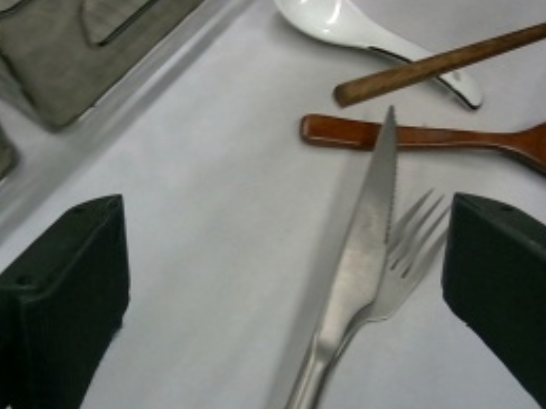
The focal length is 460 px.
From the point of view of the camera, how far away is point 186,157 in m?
0.225

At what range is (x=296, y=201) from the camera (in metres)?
0.222

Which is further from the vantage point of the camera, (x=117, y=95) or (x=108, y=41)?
(x=117, y=95)

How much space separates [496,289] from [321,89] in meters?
0.184

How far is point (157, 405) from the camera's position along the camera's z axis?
7.06 inches

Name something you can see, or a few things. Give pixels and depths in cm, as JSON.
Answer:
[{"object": "steel knife", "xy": [363, 243], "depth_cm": 20.1}, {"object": "fork", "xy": [418, 247], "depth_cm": 21.9}]

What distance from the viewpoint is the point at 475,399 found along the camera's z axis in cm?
19.4

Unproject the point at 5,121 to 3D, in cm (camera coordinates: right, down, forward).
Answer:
(-13.4, -4.2, 22.1)

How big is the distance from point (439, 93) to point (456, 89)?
0.010m

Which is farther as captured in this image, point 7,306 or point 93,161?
point 93,161

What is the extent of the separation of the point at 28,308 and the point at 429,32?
0.278 m

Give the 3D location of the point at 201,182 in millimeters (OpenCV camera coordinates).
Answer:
(-35, -11, 221)

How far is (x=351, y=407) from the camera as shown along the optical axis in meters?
0.187

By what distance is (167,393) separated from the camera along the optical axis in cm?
18.2

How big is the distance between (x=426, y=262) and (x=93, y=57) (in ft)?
0.598

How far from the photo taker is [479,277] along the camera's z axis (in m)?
0.090

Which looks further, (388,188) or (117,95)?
(117,95)

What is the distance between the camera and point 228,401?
7.21 inches
